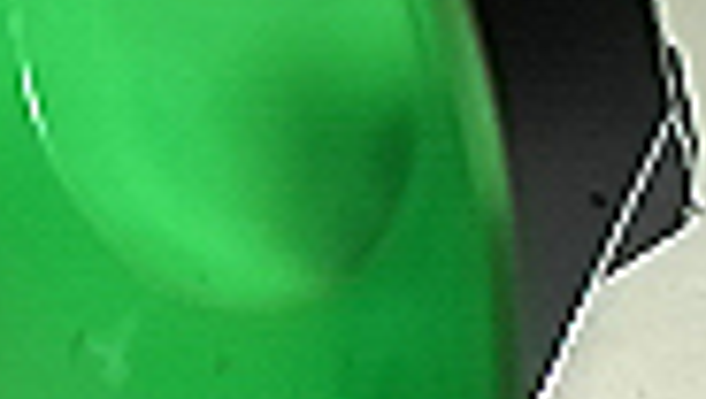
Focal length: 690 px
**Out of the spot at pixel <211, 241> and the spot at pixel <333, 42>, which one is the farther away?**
the spot at pixel <211, 241>

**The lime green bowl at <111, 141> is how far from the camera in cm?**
18 cm

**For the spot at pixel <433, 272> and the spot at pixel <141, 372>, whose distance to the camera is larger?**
the spot at pixel <141, 372>

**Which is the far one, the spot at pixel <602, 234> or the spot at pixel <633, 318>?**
the spot at pixel <633, 318>

